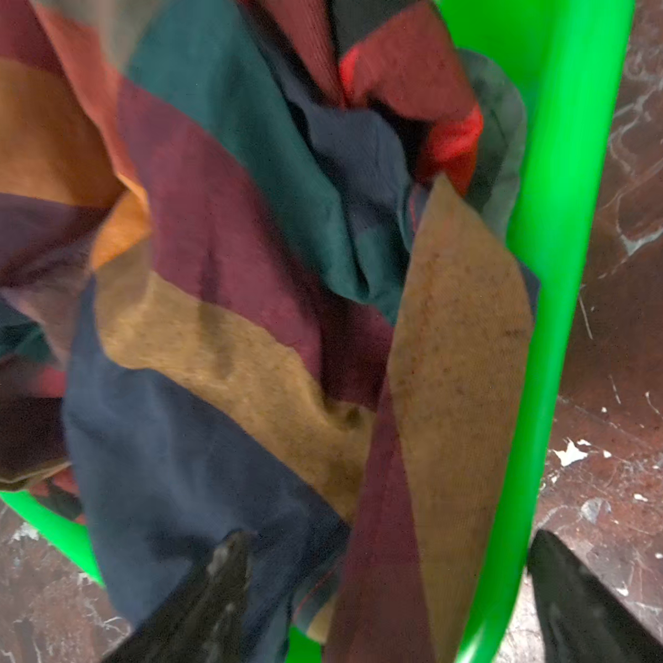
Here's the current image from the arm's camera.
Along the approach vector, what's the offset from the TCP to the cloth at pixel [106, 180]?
0.071 m in the pointing direction.
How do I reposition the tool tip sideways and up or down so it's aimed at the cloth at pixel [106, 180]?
I'd say 0.090 m to the left and 0.074 m up.
